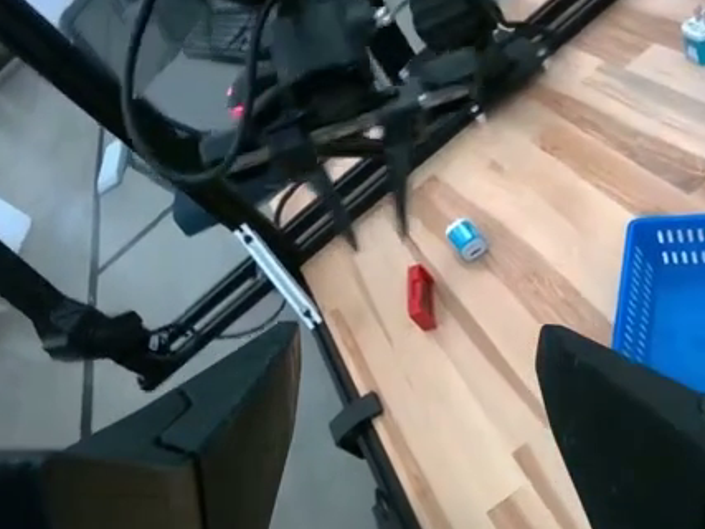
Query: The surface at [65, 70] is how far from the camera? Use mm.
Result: 504mm.
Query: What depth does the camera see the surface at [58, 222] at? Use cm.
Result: 417cm.
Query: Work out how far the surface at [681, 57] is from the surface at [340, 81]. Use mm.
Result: 447mm.
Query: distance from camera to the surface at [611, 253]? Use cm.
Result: 48cm.
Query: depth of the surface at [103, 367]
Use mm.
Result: 2624mm.
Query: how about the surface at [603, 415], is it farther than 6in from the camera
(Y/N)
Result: N.
